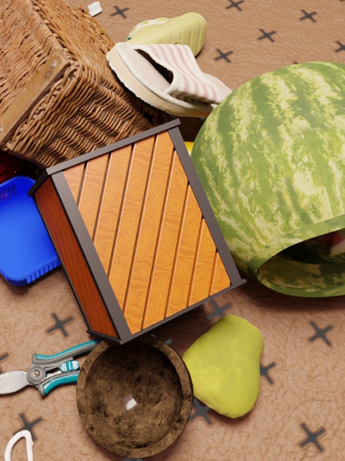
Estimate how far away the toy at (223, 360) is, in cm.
63.1
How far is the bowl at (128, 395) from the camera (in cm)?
60.7
